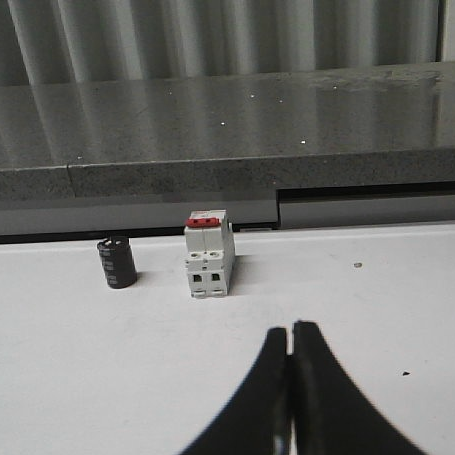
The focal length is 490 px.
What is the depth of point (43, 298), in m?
0.49
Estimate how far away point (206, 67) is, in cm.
108.2
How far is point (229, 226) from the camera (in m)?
0.51
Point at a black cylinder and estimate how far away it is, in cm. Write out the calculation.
Location: (115, 252)
Endpoints: (111, 237), (123, 287)
Size in pixels = sqrt((123 - 111)^2 + (287 - 237)^2) = 51 px
Real size: about 5.2 cm
Depth = focal length * real size / size in pixels = 490 * 5.2 / 51 = 50.0 cm
